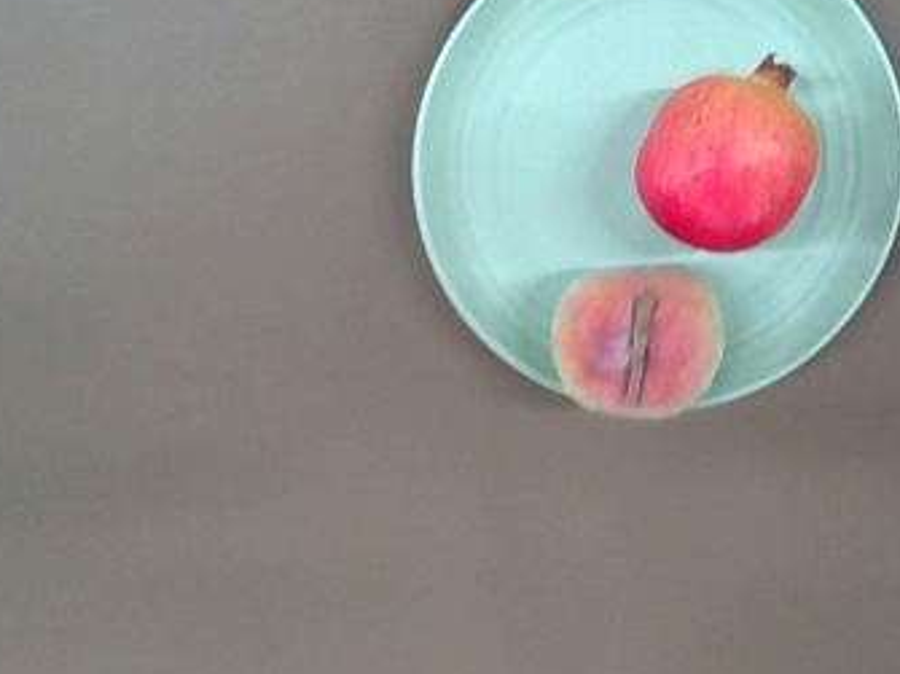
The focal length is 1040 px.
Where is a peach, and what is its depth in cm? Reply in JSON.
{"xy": [635, 334], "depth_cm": 44.5}
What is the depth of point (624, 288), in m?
0.456
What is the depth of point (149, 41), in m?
0.481
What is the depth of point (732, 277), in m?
0.499
